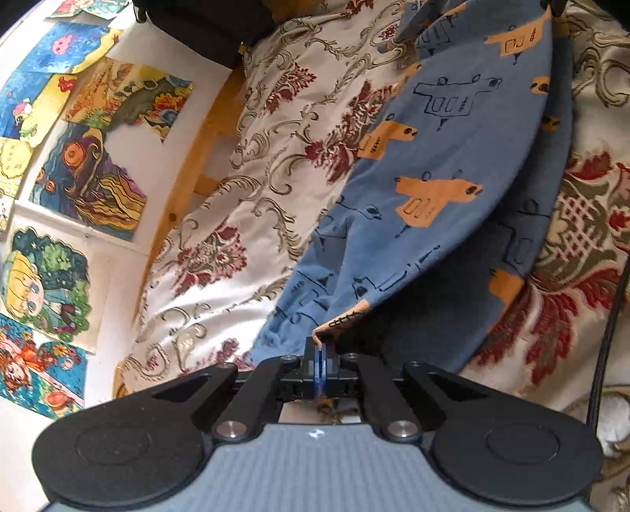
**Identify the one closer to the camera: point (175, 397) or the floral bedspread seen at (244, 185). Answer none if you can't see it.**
Closer: point (175, 397)

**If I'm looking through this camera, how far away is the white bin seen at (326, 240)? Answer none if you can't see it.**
none

